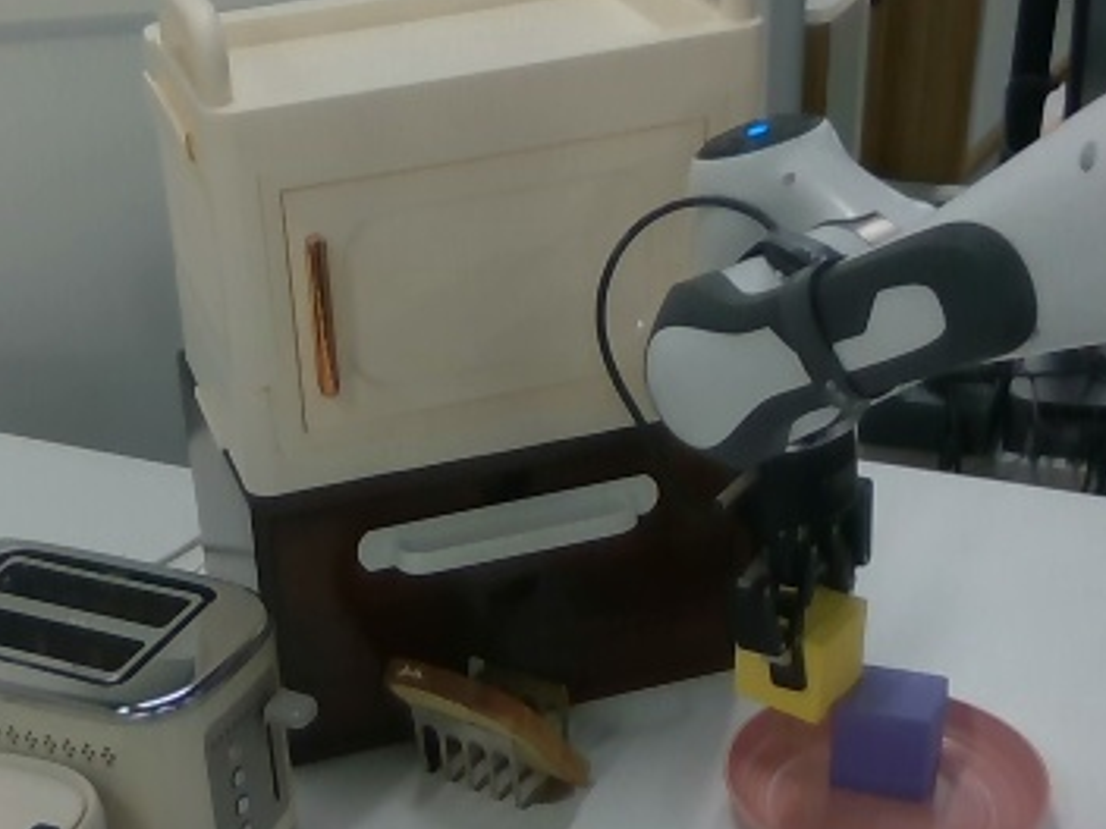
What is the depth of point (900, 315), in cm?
83.4
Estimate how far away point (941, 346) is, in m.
0.83
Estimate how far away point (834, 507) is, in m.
1.13
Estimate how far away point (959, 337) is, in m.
0.81
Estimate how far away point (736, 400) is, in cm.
94.4
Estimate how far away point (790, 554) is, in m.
1.15
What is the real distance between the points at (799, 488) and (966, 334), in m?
0.31
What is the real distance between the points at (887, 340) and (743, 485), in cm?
30.0
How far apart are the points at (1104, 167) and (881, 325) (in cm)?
12.0
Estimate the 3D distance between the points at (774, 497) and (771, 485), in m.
0.009
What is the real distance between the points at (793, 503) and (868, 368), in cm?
26.6
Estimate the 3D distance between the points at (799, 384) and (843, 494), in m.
0.24
